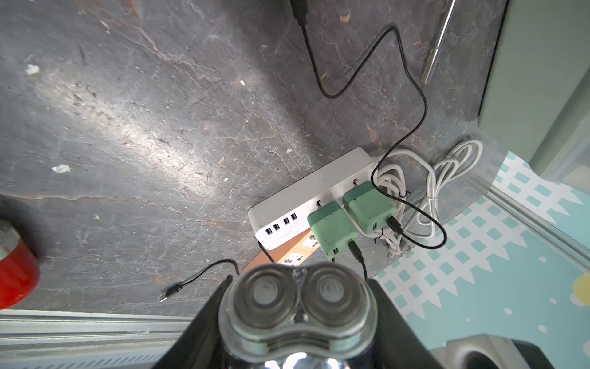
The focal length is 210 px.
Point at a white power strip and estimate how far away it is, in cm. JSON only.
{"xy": [277, 217], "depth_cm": 22.0}
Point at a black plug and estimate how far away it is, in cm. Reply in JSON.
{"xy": [302, 16], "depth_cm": 12.8}
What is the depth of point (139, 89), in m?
0.13
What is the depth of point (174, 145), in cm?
15.8
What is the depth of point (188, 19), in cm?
11.9
